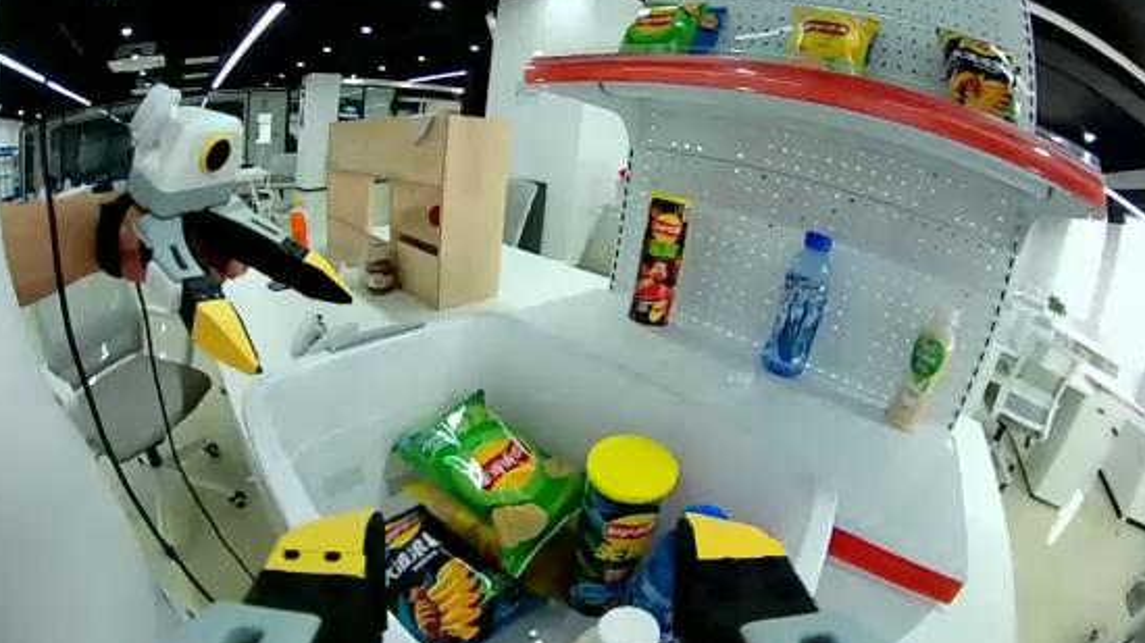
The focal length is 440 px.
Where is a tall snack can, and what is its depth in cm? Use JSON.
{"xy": [660, 256], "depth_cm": 64.6}
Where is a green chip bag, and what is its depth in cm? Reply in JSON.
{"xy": [488, 463], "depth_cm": 39.9}
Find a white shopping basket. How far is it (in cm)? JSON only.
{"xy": [321, 410], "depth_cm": 36.9}
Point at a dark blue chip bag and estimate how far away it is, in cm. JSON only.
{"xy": [436, 587], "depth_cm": 32.8}
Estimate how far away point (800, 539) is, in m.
0.221
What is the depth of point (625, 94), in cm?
61.4
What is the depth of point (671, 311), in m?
0.758
